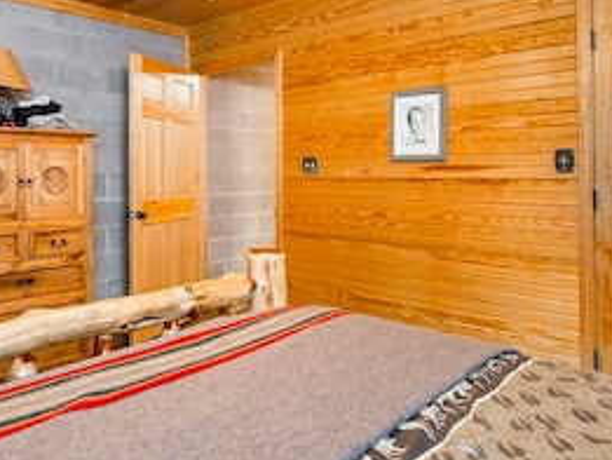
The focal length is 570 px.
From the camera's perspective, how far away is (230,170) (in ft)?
17.0

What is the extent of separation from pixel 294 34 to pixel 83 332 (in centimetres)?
258

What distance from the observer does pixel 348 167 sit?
11.5 ft

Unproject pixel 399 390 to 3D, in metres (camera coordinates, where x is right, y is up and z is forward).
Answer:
(0.22, -0.38, 1.48)

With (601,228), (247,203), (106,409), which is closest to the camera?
(106,409)

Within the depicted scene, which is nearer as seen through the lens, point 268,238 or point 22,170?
point 22,170

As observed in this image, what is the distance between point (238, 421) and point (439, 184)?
2.18 meters

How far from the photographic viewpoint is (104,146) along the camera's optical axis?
3.88m

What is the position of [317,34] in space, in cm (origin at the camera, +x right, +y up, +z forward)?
(6, 128, 356)

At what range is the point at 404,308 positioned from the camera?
336 cm

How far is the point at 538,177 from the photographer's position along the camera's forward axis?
2.82 m

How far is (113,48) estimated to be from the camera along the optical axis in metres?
3.85

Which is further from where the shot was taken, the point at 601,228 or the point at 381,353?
the point at 601,228

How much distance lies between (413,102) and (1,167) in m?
2.28

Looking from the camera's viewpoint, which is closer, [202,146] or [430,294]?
[430,294]

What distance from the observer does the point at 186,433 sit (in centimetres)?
120

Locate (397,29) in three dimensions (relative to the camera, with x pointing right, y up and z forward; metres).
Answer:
(0.51, 1.17, 3.20)

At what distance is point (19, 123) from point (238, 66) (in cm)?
163

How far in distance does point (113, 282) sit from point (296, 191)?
144 cm

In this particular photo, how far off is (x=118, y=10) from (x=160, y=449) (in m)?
3.46

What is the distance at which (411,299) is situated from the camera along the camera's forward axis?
131 inches

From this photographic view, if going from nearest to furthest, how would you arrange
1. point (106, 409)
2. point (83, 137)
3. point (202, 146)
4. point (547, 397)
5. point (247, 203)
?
point (106, 409) < point (547, 397) < point (83, 137) < point (202, 146) < point (247, 203)

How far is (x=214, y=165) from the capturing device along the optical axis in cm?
505
